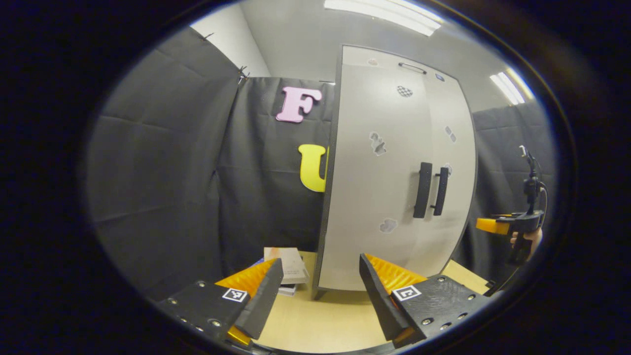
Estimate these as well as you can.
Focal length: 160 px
Input: Which has more distance from the camera: the shoe cabinet at pixel (394, 167) or point (268, 96)?
Options: the shoe cabinet at pixel (394, 167) | point (268, 96)
Output: point (268, 96)
Input: Depth comparison between point (274, 144) and point (337, 186): which is farther?
Options: point (337, 186) | point (274, 144)
Output: point (274, 144)
Input: How far back from the lens is point (417, 78)?
Options: 0.236 metres | 0.356 metres
Output: 0.356 metres
